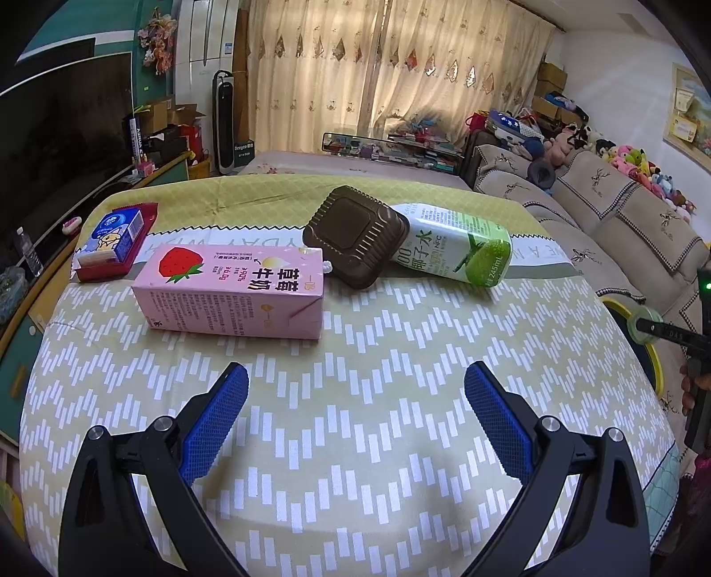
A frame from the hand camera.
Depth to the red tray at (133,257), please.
195 mm
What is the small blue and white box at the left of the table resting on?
The small blue and white box is resting on a red tray.
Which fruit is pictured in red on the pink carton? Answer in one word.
Strawberry
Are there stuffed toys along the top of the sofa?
Yes, there are stuffed toys along the top of the sofa.
